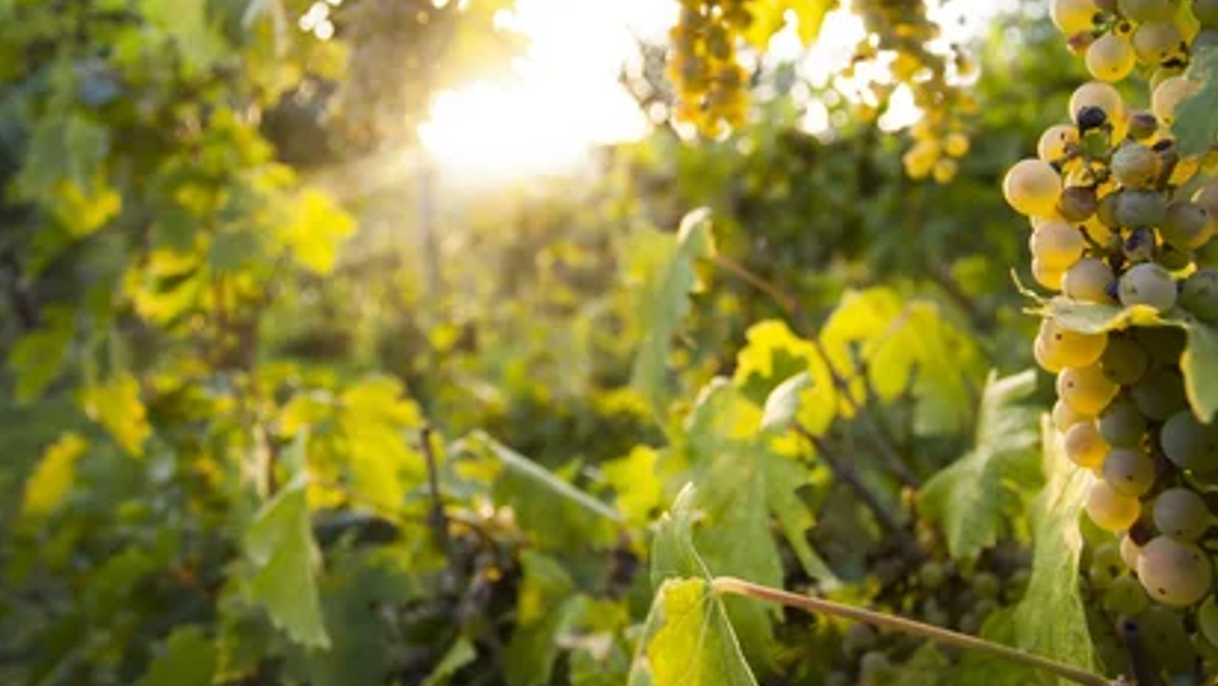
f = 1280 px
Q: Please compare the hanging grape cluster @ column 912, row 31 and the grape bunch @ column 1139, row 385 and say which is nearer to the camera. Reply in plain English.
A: The closer one is the grape bunch.
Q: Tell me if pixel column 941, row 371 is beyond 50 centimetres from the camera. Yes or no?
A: yes
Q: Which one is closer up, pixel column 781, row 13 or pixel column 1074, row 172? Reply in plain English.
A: Pixel column 1074, row 172 is closer to the camera.
